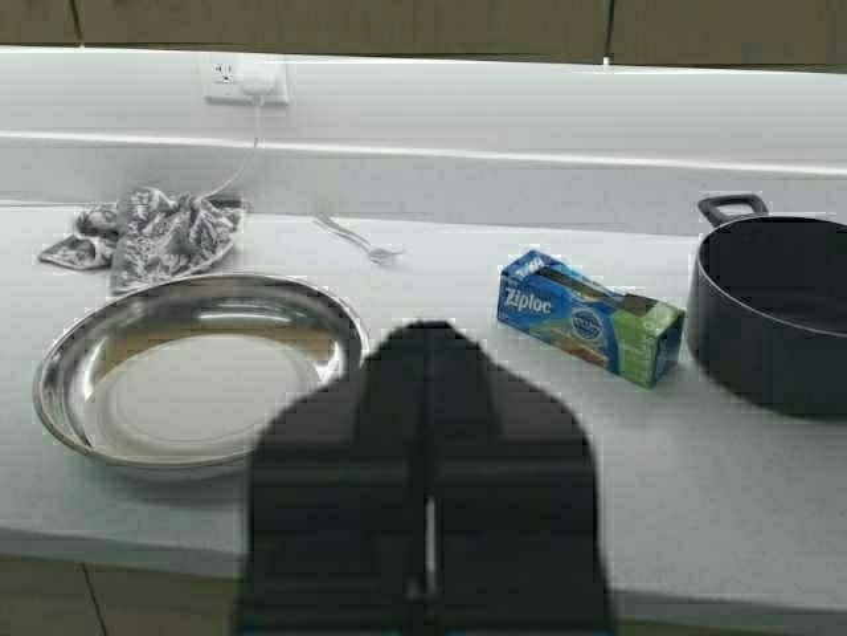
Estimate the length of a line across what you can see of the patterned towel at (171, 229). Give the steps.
Physical size ≈ 23.4 cm
Opposite edges: (52, 263), (243, 209)
Apparent size = √((243 - 52)² + (263 - 209)²) = 198 px
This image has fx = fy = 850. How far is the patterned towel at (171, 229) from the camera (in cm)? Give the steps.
Distance from the camera = focal length × physical size / apparent size = 850 × 23.4 / 198 = 100.5 cm
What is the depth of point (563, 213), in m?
1.076
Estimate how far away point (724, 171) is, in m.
1.026
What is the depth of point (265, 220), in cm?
110.0
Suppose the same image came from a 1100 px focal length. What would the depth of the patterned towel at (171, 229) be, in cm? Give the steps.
Distance from the camera = focal length × physical size / apparent size = 1100 × 23.4 / 198 = 130.0 cm
